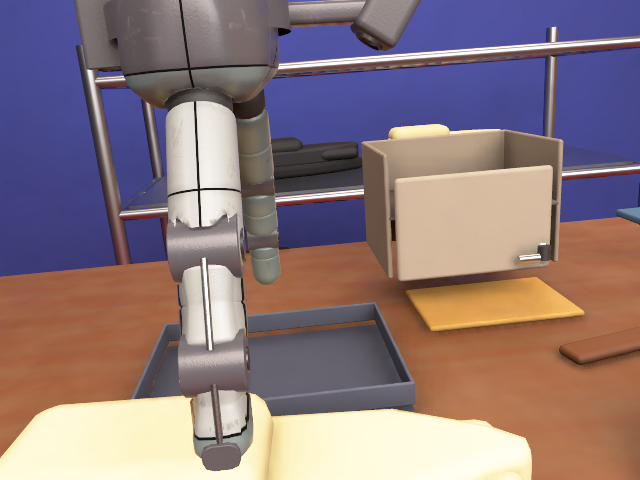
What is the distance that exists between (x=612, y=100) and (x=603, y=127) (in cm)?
9.7

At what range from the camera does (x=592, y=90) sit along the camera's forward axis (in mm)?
1956

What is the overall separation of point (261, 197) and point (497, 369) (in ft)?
0.884

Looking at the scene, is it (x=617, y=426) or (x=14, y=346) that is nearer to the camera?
(x=617, y=426)

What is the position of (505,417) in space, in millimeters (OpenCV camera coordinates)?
(128, 122, 379)

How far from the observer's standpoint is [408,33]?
1.852 meters

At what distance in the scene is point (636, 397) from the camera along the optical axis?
0.390 metres

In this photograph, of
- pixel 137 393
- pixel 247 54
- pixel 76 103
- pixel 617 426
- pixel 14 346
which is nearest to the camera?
pixel 247 54

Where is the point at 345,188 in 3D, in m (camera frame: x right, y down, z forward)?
(0.048, -0.096, 1.028)

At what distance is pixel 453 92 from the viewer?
1917mm

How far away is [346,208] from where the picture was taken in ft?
6.548

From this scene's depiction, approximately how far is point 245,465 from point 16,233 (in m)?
1.977

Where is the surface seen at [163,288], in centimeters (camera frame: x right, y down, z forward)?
(-19.5, 6.1, 68.6)

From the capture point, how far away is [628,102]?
1979mm

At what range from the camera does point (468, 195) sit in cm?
50.8

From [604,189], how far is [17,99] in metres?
2.093

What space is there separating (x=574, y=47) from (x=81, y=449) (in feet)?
3.295

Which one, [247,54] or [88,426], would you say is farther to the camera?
[88,426]

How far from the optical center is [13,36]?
5.753 feet

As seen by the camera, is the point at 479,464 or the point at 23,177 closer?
the point at 479,464

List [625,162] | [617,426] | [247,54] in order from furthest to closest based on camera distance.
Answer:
[625,162] > [617,426] > [247,54]

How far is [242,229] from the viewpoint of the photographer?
165mm

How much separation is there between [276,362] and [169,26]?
0.354 metres
